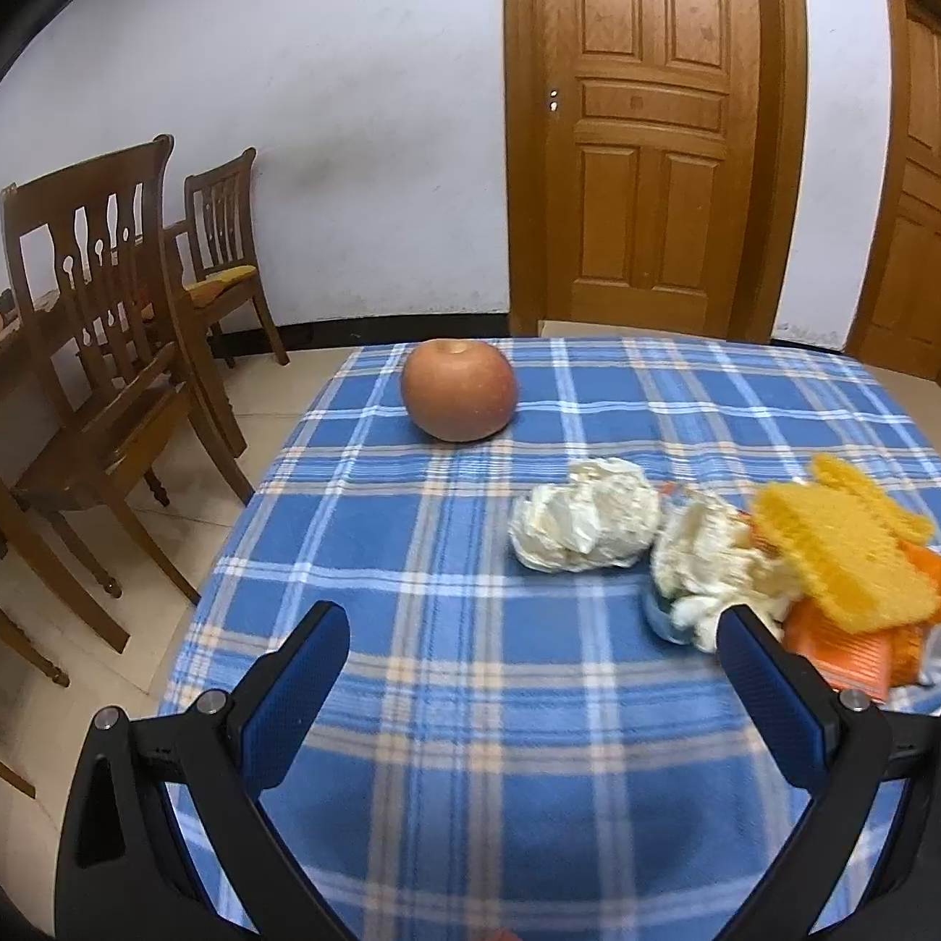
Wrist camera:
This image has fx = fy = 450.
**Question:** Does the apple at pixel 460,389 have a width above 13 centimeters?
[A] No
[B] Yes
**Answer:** [A]

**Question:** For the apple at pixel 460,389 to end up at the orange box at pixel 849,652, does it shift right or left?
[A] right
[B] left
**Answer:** [A]

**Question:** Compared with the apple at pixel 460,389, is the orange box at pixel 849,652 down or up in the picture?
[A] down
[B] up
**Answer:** [A]

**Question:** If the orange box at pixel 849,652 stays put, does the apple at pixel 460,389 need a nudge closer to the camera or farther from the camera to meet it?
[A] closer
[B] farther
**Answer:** [A]

